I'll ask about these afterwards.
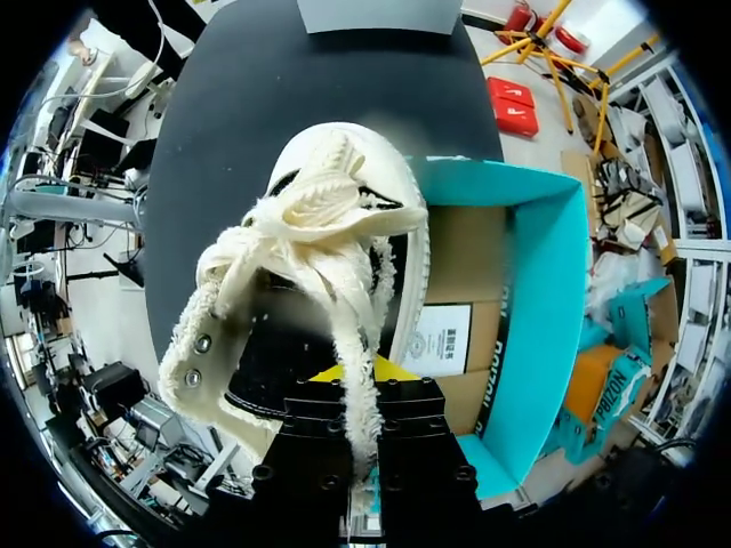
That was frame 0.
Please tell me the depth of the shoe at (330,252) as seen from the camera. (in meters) roughly 0.091 m
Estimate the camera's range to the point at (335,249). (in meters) roughly 0.092 m
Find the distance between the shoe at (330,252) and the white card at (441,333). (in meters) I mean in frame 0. roughly 0.281 m
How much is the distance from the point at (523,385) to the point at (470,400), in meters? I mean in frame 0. roughly 0.112 m
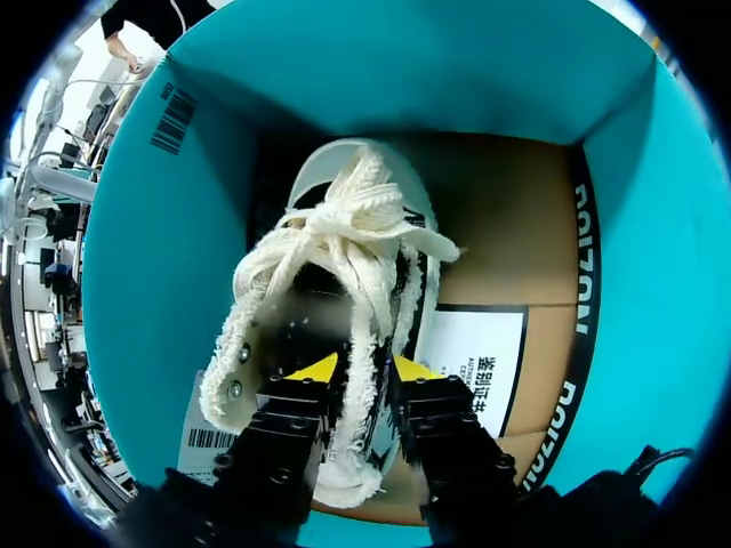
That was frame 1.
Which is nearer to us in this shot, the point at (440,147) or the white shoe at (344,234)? the white shoe at (344,234)
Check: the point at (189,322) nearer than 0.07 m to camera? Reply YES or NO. NO
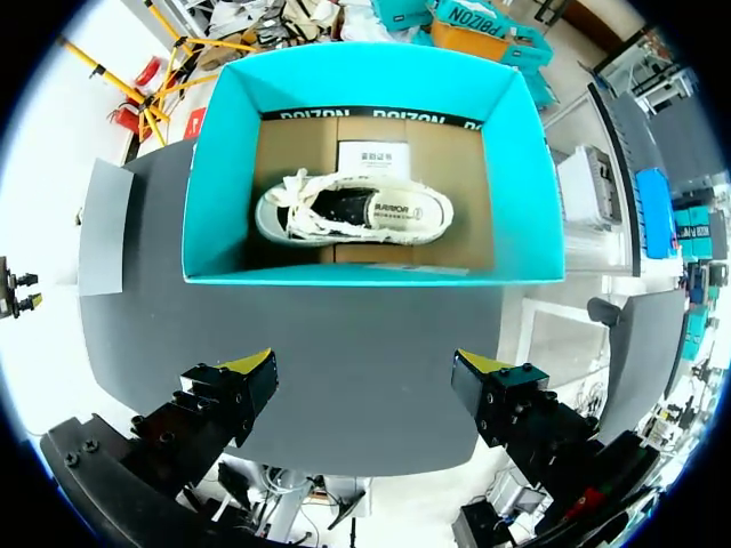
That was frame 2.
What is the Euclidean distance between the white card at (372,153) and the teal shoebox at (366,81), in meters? roughly 0.118 m
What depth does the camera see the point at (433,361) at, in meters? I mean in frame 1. roughly 0.164 m
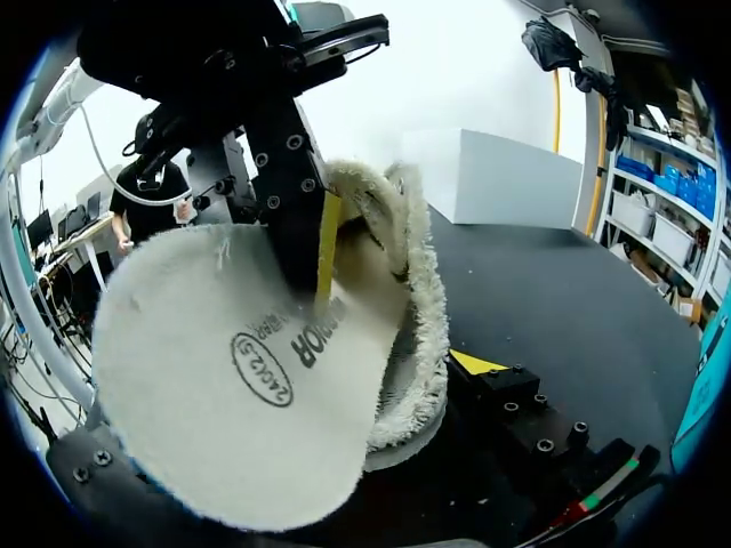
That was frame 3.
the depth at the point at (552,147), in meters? roughly 1.249 m
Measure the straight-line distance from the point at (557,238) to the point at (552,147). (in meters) roughly 1.693 m
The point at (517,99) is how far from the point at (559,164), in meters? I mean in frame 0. roughly 0.450 m
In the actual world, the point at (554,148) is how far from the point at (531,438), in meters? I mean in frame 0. roughly 1.536 m
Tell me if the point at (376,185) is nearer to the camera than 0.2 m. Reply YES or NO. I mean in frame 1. YES
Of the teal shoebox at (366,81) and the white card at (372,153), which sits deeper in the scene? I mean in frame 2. the white card
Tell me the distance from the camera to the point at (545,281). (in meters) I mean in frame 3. roughly 0.198 m
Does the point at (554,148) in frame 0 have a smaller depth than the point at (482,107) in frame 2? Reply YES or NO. NO
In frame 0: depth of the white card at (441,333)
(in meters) roughly 0.326 m
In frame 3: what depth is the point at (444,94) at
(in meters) roughly 1.117 m
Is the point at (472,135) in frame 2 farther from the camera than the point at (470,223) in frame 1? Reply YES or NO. YES
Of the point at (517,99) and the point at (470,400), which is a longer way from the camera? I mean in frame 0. the point at (517,99)
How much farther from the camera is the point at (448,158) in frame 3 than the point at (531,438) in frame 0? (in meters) 0.129 m
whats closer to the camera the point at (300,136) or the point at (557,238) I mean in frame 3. the point at (300,136)
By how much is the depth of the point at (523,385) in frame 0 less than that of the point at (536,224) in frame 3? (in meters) 0.107 m
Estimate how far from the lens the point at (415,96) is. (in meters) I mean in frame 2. roughly 0.282 m
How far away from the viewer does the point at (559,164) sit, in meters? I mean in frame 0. roughly 0.982 m
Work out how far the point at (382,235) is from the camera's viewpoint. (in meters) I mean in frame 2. roughly 0.252 m
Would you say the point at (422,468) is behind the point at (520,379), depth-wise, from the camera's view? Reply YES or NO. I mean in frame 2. YES
